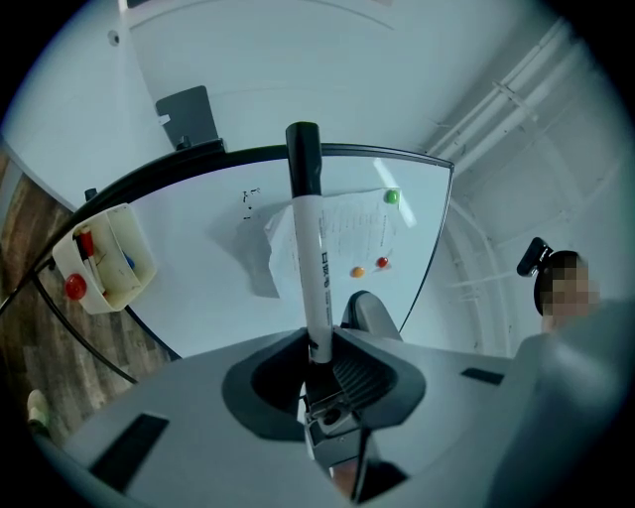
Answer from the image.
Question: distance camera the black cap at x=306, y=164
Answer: 3.0in.

